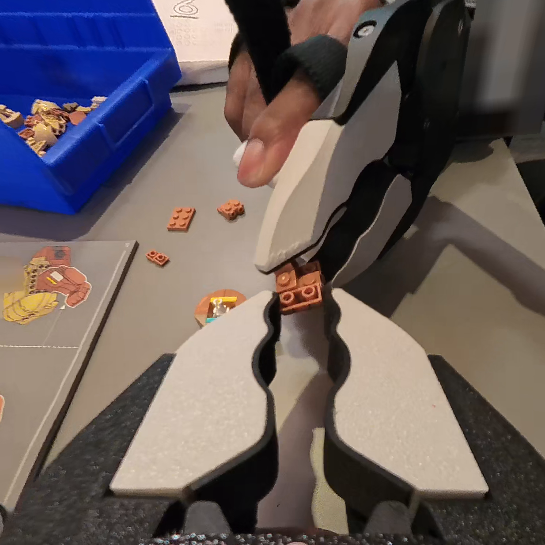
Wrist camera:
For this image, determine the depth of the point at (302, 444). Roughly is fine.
approx. 169mm
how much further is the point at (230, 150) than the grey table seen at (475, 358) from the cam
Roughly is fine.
approx. 178mm
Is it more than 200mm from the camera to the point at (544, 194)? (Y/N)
Y
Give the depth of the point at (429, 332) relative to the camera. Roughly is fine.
approx. 202mm
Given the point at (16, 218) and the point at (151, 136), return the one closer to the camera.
the point at (16, 218)
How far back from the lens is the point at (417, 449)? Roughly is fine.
approx. 62mm
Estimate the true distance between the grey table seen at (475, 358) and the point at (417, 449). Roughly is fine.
approx. 152mm
